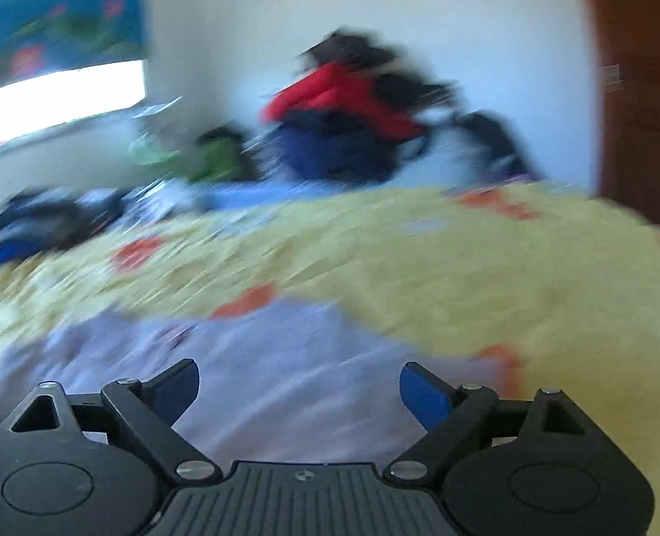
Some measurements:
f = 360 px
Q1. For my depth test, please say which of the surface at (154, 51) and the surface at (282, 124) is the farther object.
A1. the surface at (154, 51)

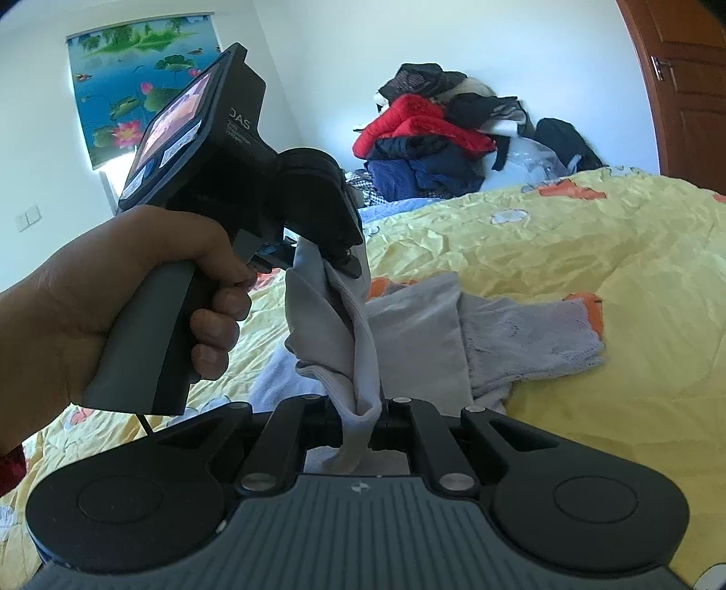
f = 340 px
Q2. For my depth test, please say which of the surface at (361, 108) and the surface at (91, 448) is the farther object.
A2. the surface at (361, 108)

